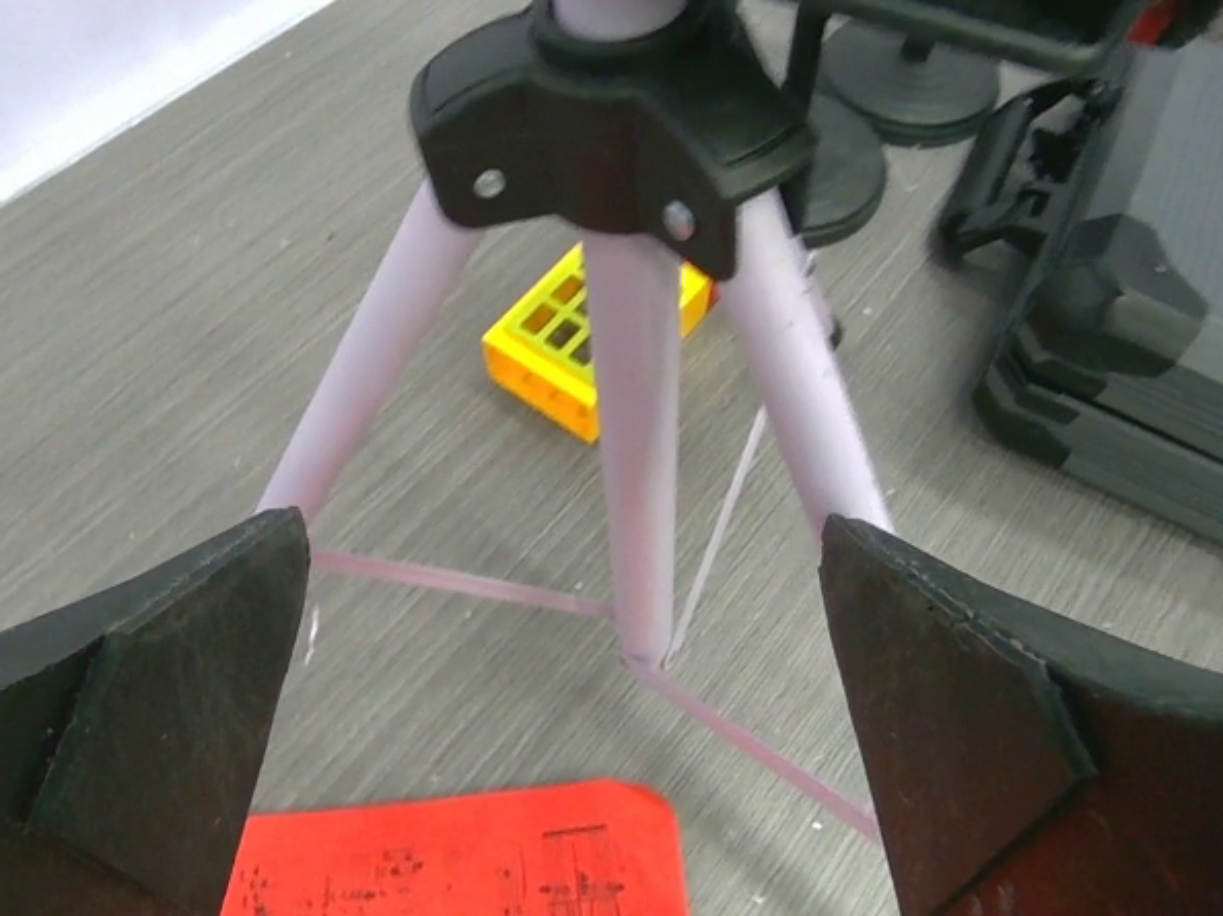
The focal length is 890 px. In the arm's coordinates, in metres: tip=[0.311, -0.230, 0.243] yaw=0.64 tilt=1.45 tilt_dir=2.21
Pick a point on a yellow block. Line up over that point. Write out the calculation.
Yellow block: at (538, 338)
Spot straight below the gripper: (590, 796)
Offset right in the image ≈ -0.021 m
Offset up in the image ≈ 0.190 m
Image right, in the arm's axes = (cos(yaw), sin(yaw)) = (cos(0.64), sin(0.64)) = (0.802, 0.597)
Image up, in the arm's axes = (-sin(yaw), cos(yaw)) = (-0.597, 0.802)
Move = offset right × image right + offset up × image up = -0.021 × (0.802, 0.597) + 0.190 × (-0.597, 0.802) = (-0.130, 0.140) m
Goal = tip + move = (0.311, -0.230) + (-0.130, 0.140) = (0.181, -0.090) m
Distance to move = √((-0.130)² + 0.140²) = 0.191 m
Already lined up (within 0.02 m)? 0.191 ≥ 0.02, so no
